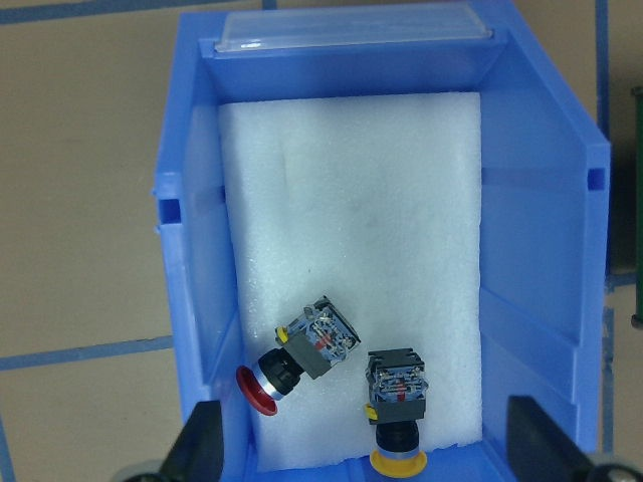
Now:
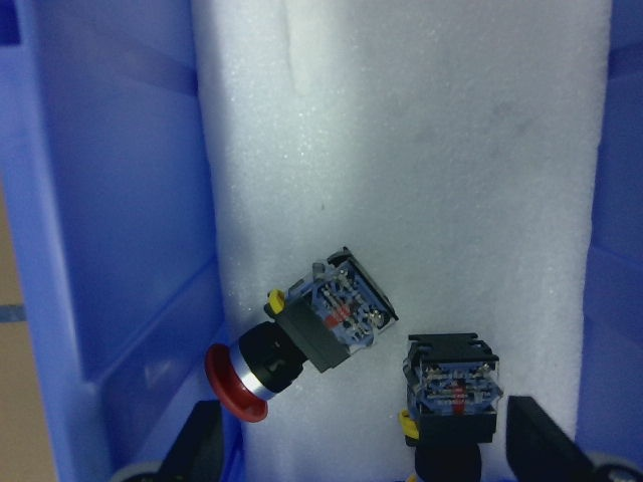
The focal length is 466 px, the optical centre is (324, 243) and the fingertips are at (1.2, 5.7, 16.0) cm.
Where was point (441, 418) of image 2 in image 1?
[391, 404]
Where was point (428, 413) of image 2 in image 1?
[382, 401]
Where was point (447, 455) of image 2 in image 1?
[396, 429]
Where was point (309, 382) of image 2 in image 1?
[303, 388]
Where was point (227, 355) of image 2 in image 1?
[251, 372]
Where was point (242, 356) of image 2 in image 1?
[262, 372]
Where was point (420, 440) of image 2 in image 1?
[378, 420]
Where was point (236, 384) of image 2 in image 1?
[259, 390]
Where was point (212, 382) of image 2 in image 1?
[243, 389]
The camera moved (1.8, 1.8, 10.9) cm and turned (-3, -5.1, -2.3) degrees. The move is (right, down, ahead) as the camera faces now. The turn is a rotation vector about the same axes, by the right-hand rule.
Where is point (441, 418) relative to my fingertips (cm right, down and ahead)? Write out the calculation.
Same point in image 1: (391, 404)
Lens distortion: small
Corrected for the turn = (391, 404) rotated by (3, 5.1, 2.3) degrees = (426, 383)
Parallax in y = 383 − 418 = -35 px
Pixels from centre = 383 − 243 = 140 px
Depth = (focal length × move down − pixels from centre × move ahead) ÷ parallax = (466 × 1.8 − 140 × 10.9) ÷ (-35) = (838.8 − 1526) ÷ (-35) = -687.2 ÷ (-35) = 19.6 cm
Right of the camera = (x − centre x) × depth ÷ focal length = (441 − 324) × 19.6 ÷ 466 = 4.9 cm
Down from the camera = (y − centre y) × depth ÷ focal length = (418 − 243) × 19.6 ÷ 466 = 7.4 cm
Offset = (right, down, depth) − fingertips = (4.9, 7.4, 19.6) − (1.2, 5.7, 16.0) = (3.7, 1.7, 3.6) cm
Between the fingers? no
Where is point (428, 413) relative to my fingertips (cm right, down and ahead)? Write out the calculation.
Same point in image 1: (382, 401)
Lens distortion: small
Corrected for the turn = (382, 401) rotated by (3, 5.1, 2.3) degrees = (417, 379)
Parallax in y = 379 − 413 = -34 px
Pixels from centre = 379 − 243 = 136 px
Depth = (focal length × move down − pixels from centre × move ahead) ÷ parallax = (466 × 1.8 − 136 × 10.9) ÷ (-34) = (838.8 − 1482.4) ÷ (-34) = -643.6 ÷ (-34) = 18.9 cm
Right of the camera = (x − centre x) × depth ÷ focal length = (428 − 324) × 18.9 ÷ 466 = 4.2 cm
Down from the camera = (y − centre y) × depth ÷ focal length = (413 − 243) × 18.9 ÷ 466 = 6.9 cm
Offset = (right, down, depth) − fingertips = (4.2, 6.9, 18.9) − (1.2, 5.7, 16.0) = (3.0, 1.2, 2.9) cm
Between the fingers? no
